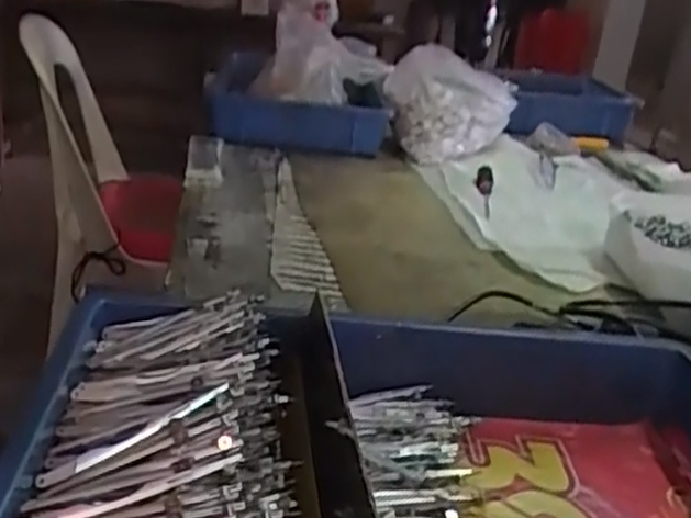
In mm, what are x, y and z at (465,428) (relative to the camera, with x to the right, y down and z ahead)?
(80, 114, 539)

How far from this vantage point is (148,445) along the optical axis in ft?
1.260

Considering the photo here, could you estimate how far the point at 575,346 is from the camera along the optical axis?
22.50 inches

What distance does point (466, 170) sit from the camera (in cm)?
118.0

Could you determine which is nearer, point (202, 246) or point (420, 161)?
point (202, 246)

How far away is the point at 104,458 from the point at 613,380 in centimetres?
36.8

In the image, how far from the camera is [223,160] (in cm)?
111.6

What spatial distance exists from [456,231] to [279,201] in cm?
22.5

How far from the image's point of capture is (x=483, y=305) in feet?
2.441

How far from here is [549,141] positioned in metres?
1.309

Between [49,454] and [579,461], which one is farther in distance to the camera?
[579,461]

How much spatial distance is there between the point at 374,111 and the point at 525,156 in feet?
0.811

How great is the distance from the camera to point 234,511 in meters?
0.340

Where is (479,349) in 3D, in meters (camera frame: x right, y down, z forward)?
(0.093, 0.063, 0.559)

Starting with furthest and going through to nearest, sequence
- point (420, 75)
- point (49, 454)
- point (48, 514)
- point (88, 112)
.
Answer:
1. point (88, 112)
2. point (420, 75)
3. point (49, 454)
4. point (48, 514)

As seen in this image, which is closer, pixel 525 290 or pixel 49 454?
pixel 49 454

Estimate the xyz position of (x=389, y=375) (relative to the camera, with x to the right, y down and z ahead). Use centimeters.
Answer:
(3.0, 8.1, 55.3)

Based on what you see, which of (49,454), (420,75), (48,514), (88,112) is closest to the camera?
(48,514)

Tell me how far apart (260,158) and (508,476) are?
0.707 meters

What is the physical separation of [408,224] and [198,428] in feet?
2.162

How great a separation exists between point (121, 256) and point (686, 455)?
102.4 centimetres

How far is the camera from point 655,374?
1.914 ft

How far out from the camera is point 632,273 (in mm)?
839
